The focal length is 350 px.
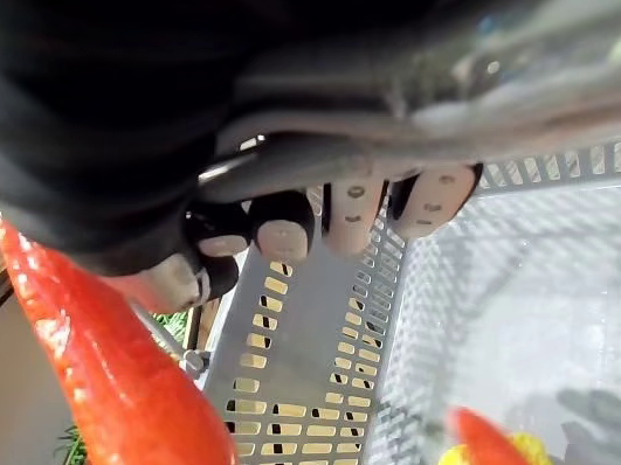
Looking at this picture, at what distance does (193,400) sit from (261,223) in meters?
0.054

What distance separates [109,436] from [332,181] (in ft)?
0.281

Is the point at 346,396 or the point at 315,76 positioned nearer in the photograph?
the point at 315,76

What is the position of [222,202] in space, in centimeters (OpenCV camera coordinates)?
(-2.2, -0.8, 9.0)

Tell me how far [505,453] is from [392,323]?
15.5 centimetres

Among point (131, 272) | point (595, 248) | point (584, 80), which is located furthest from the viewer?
point (595, 248)

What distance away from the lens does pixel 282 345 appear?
0.722 ft

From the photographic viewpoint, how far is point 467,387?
270 millimetres

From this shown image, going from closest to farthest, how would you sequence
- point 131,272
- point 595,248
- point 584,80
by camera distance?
1. point 584,80
2. point 131,272
3. point 595,248

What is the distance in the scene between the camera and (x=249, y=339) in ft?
0.649

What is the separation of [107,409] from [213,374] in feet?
0.300

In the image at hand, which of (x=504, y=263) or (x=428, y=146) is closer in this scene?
(x=428, y=146)

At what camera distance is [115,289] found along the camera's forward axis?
3.40 inches

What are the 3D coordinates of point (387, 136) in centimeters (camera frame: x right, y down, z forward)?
(1.3, -1.7, 6.6)

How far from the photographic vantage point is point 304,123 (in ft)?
0.215

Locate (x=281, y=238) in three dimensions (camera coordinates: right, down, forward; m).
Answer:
(-0.008, 0.002, 0.101)

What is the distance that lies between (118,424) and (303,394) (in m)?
0.168

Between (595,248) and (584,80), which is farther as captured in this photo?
(595,248)

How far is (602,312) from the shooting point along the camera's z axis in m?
0.249

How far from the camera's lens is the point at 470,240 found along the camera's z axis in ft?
1.096

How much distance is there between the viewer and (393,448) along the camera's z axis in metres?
0.270

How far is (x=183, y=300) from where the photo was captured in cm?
10.0

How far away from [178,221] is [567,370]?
280mm
